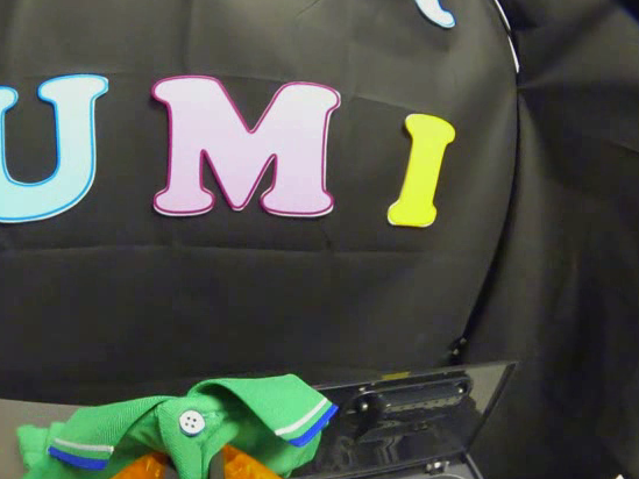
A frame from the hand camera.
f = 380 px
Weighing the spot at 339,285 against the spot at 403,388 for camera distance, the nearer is the spot at 403,388.
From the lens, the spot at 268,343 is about 82.9 centimeters away.
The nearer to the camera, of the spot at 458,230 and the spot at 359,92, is the spot at 359,92.
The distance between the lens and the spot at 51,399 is 63.6 centimeters.
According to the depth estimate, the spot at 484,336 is 104.8 centimeters from the camera.
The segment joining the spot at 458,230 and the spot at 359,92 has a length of 45.4 centimeters.
